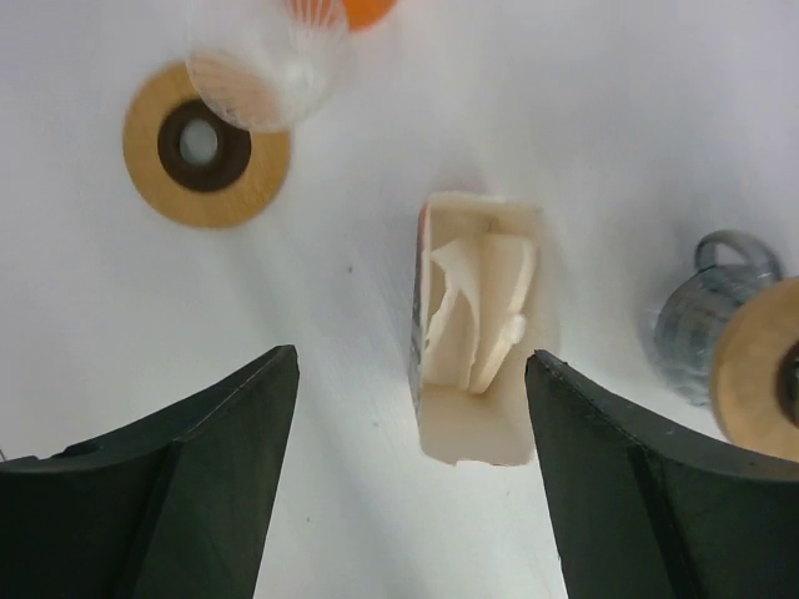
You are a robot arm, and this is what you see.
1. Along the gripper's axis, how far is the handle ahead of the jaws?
~18.2 centimetres
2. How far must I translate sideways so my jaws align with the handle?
right 25.4 centimetres
